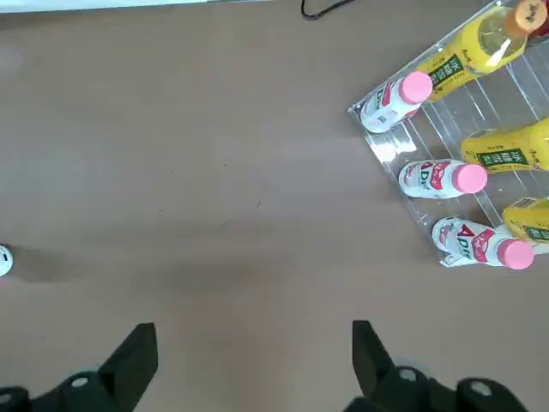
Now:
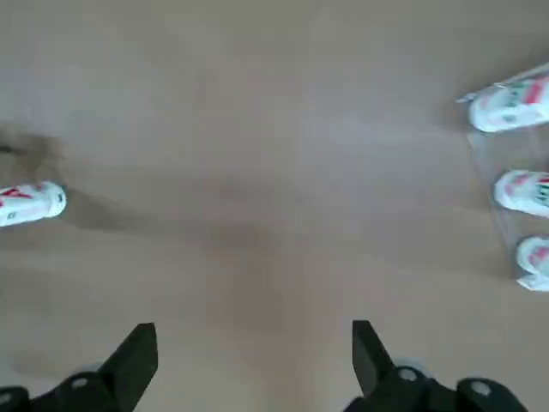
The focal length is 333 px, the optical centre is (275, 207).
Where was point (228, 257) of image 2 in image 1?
[173, 286]
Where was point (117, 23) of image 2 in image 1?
[40, 92]
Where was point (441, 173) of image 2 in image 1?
[349, 176]
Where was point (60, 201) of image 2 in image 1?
[5, 260]
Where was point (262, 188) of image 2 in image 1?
[192, 216]
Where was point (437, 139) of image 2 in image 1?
[338, 146]
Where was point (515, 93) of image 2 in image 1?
[379, 98]
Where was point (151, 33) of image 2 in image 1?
[71, 96]
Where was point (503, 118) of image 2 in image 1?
[379, 119]
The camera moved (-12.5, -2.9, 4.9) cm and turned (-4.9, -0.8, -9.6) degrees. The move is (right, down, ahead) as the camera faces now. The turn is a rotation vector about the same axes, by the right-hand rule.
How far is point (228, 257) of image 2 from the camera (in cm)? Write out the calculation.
Match in image 1: (173, 286)
Lens distortion: small
Corrected for the turn = (173, 286) rotated by (4.9, 0.8, 9.6) degrees = (170, 239)
Shift in x = 170 − 228 = -58 px
Pixels from centre = 170 − 275 = -105 px
Depth = (focal length × move right − pixels from centre × move ahead) ÷ shift = (333 × (-12.5) − (-105) × 4.9) ÷ (-58) = (-4162.5 − (-514.5)) ÷ (-58) = -3648 ÷ (-58) = 62.9 cm
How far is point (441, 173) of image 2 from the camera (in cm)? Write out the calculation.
Match in image 1: (349, 176)
Lens distortion: small
Corrected for the turn = (349, 176) rotated by (4.9, 0.8, 9.6) degrees = (361, 160)
Shift in x = 361 − 441 = -80 px
Pixels from centre = 361 − 275 = 86 px
Depth = (focal length × move right − pixels from centre × move ahead) ÷ shift = (333 × (-12.5) − 86 × 4.9) ÷ (-80) = (-4162.5 − 421.4) ÷ (-80) = -4583.9 ÷ (-80) = 57.3 cm
